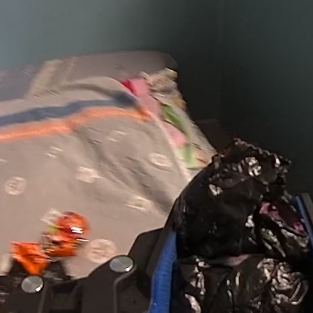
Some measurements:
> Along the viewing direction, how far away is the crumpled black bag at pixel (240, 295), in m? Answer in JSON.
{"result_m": 0.079}
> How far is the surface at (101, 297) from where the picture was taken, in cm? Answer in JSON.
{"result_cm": 7.3}
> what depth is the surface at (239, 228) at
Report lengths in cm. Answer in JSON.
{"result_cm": 9.0}
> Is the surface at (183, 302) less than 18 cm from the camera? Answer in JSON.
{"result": true}
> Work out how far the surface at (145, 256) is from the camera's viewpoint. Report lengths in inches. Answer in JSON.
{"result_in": 3.5}
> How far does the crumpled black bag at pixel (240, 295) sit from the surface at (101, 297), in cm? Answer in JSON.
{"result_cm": 3.8}
